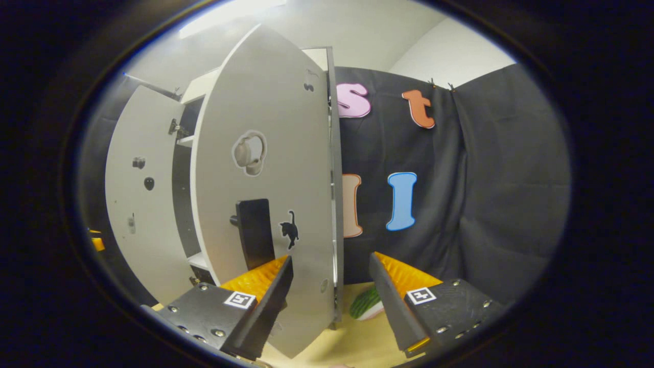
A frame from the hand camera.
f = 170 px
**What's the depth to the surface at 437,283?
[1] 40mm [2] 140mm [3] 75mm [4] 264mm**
[3] 75mm

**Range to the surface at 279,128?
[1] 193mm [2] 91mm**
[1] 193mm

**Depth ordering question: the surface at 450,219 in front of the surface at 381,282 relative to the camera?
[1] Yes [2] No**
[2] No

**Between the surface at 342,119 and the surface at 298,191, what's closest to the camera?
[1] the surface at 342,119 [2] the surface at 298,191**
[2] the surface at 298,191

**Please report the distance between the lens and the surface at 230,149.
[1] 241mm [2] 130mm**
[2] 130mm

